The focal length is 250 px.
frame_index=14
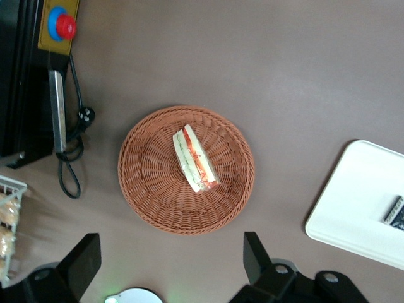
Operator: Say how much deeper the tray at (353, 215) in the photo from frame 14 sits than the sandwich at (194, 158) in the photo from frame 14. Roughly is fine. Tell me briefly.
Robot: About 12 centimetres further away.
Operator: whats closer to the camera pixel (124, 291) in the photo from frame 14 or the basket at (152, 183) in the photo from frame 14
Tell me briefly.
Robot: The basket at (152, 183) in the photo from frame 14 is nearer the lens.
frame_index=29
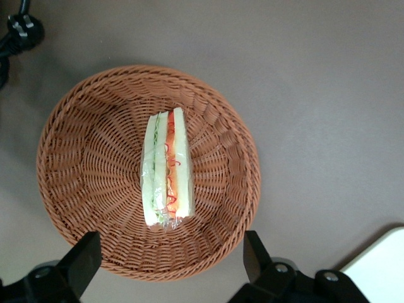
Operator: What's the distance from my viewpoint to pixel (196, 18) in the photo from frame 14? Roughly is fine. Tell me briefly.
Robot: Its depth is about 50 centimetres.
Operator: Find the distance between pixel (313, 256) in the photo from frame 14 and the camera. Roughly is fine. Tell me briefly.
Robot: It's roughly 63 centimetres from the lens.
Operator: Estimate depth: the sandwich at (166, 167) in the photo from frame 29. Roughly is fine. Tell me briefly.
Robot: The depth is 26 centimetres.
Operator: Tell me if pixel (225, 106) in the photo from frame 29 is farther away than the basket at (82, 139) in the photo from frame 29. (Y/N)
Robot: N.
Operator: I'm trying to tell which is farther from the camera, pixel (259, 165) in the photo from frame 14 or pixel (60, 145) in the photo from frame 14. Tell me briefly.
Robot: Pixel (259, 165) in the photo from frame 14.
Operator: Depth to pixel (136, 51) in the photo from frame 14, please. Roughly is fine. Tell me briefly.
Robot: 52 centimetres from the camera.
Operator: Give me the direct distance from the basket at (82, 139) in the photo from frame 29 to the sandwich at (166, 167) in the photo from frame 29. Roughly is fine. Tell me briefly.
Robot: It's about 16 centimetres.
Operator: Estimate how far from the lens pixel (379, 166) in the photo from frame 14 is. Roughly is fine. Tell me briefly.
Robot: Maybe 56 centimetres.
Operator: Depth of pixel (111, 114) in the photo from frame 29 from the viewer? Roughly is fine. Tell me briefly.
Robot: Pixel (111, 114) in the photo from frame 29 sits about 34 centimetres away.
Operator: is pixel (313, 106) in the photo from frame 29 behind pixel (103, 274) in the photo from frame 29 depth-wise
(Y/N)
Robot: N.
